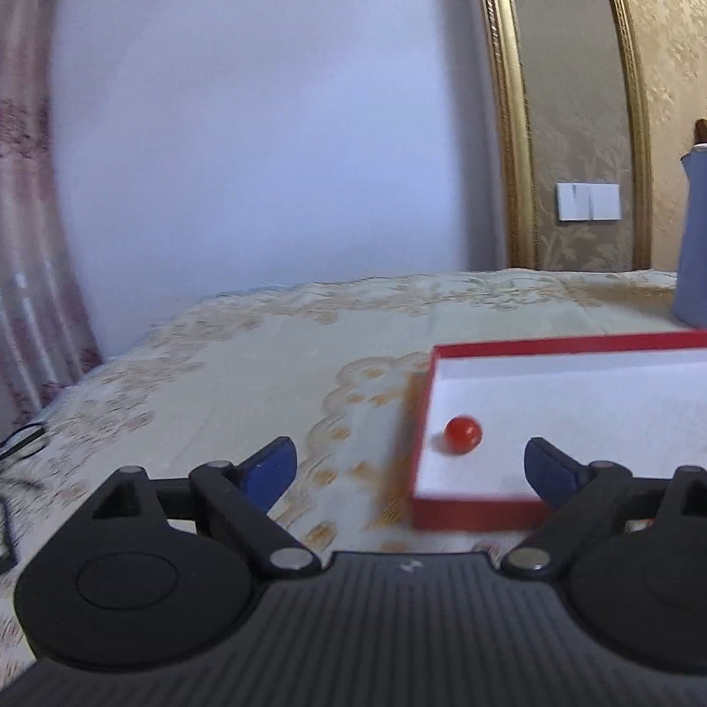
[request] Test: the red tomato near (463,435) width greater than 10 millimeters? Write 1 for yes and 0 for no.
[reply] 1
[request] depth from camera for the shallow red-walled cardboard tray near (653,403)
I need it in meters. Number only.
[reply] 0.30
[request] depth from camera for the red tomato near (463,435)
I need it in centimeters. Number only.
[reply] 27
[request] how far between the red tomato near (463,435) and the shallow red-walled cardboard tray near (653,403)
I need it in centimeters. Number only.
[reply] 17
